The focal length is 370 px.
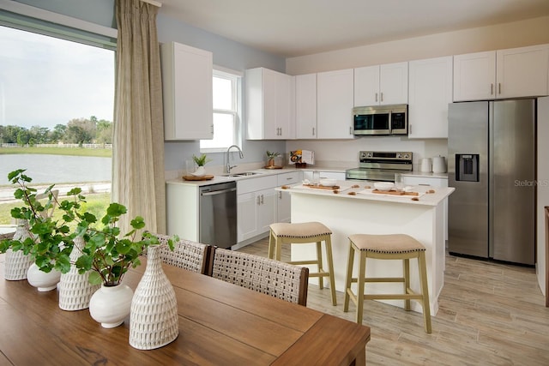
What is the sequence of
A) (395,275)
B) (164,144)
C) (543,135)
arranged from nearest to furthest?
1. (395,275)
2. (543,135)
3. (164,144)

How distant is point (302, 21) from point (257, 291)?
144 inches

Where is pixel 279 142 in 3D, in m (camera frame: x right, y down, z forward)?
(0.08, -0.66, 6.04)

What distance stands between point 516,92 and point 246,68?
332cm

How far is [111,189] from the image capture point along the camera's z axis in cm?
352

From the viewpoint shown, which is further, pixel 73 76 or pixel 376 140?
pixel 376 140

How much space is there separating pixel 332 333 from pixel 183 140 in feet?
11.0

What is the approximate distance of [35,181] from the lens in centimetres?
307

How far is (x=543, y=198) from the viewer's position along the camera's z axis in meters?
3.29

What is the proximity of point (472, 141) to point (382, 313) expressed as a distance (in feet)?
7.46

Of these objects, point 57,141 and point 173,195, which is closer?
point 57,141

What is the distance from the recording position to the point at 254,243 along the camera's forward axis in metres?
4.77

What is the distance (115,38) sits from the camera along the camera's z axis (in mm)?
3434

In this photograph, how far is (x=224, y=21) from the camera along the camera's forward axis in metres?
4.21

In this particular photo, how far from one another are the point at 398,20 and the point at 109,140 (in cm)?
339

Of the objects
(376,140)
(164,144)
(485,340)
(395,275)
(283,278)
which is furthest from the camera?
(376,140)

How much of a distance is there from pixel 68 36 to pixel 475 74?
4231mm

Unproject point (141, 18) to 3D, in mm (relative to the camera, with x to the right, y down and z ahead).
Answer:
(-1292, -1595, 3588)

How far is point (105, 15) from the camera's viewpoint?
11.1 ft

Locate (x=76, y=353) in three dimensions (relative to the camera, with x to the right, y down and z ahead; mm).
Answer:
(-483, 417, 904)

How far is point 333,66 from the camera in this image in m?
5.61

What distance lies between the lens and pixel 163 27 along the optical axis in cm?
396

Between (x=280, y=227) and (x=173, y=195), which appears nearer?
(x=280, y=227)
